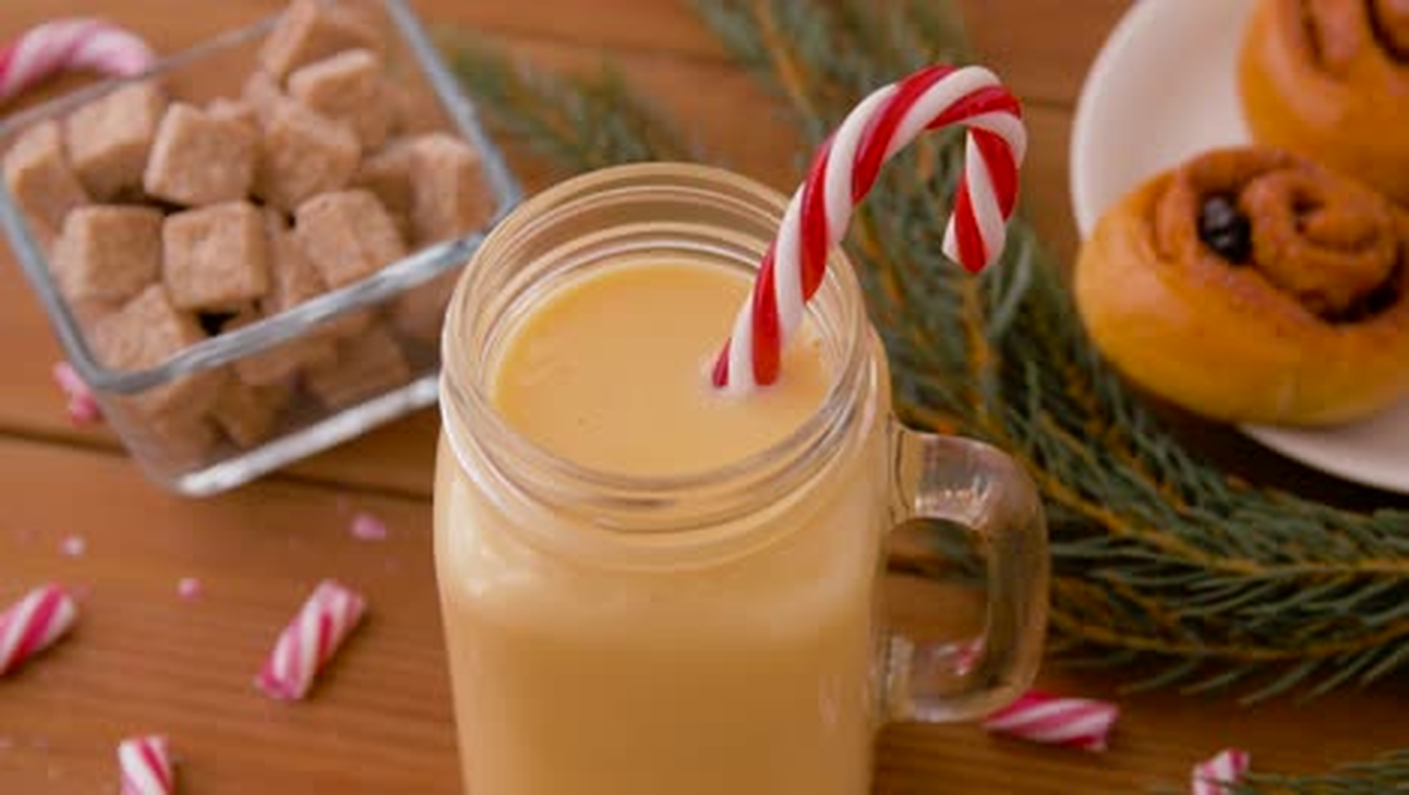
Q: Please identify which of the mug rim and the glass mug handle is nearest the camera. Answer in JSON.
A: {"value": "mug rim"}
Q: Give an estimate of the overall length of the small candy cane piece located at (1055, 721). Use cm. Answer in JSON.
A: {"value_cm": 2.6}
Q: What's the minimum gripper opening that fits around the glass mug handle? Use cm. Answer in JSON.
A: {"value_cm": 3.1}
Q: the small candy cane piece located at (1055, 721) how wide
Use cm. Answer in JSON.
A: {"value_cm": 0.9}
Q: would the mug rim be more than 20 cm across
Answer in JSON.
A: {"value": false}
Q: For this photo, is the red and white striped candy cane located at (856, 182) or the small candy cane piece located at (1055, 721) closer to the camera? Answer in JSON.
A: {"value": "red and white striped candy cane"}
